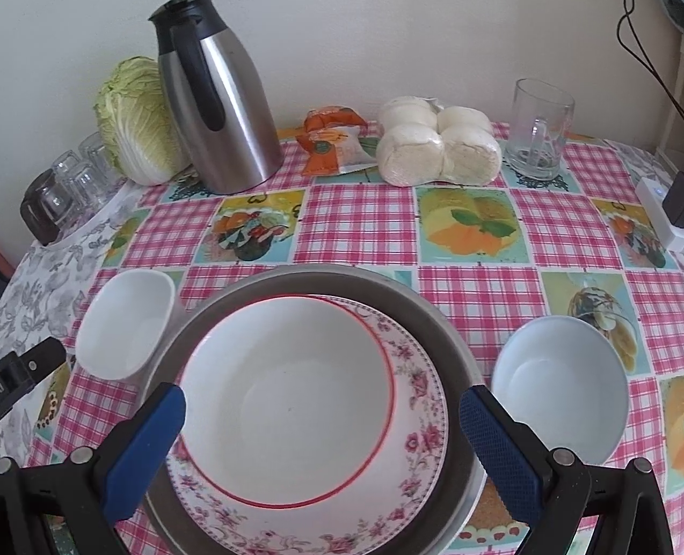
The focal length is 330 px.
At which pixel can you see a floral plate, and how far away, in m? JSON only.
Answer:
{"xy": [399, 489], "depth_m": 0.161}

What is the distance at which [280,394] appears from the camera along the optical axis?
0.207 m

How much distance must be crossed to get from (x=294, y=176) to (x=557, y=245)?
1.099 ft

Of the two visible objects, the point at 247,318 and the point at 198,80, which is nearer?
the point at 247,318

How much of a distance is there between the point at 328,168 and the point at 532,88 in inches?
11.64

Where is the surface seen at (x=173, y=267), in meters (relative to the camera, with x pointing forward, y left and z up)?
(0.352, 0.197, 0.013)

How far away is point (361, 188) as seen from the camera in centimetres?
38.7

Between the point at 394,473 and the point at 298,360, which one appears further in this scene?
the point at 298,360

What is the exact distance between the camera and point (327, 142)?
38.5 centimetres

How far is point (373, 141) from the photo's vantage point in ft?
1.366

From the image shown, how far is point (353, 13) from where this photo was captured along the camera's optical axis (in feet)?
1.238

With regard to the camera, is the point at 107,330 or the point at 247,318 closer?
the point at 247,318

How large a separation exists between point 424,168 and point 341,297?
0.686 ft

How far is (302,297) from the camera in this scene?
184 millimetres

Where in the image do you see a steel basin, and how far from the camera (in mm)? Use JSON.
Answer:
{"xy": [452, 349], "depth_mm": 195}

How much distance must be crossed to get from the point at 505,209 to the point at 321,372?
0.898 ft

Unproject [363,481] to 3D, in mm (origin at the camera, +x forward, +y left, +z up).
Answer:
(175, -15, -125)

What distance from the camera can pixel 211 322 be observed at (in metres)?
0.234

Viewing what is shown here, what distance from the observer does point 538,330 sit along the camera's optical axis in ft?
0.665
